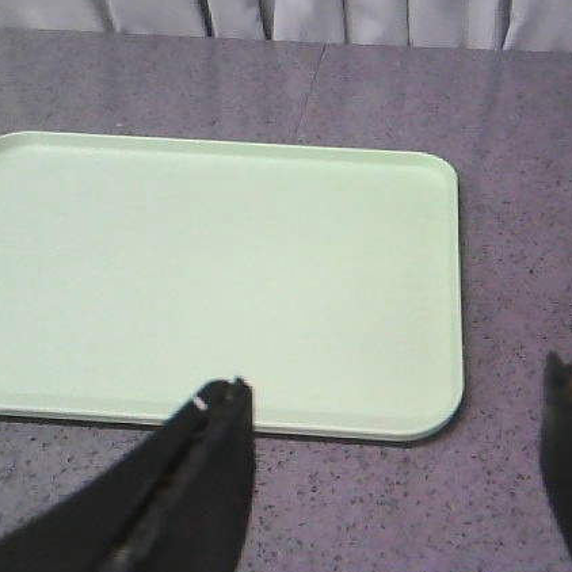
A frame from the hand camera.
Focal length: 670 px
Operator: distance camera the tray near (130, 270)
Options: 87.7cm | 43.3cm | 177.9cm | 21.3cm
Robot: 43.3cm
Operator: Does the tray appear on the left or right relative to the tool tip?
Options: left | right
Robot: left
